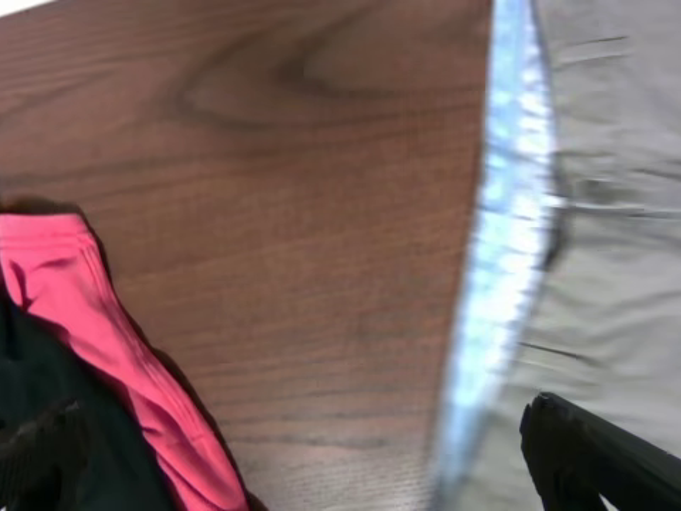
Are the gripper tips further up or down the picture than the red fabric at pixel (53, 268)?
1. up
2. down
2

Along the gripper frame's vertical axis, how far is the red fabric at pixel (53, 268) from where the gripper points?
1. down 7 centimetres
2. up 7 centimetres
1

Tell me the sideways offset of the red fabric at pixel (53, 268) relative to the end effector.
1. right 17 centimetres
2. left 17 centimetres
2

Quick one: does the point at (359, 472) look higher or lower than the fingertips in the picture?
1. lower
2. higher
1

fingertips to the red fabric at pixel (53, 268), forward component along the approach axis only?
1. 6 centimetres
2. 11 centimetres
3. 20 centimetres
3

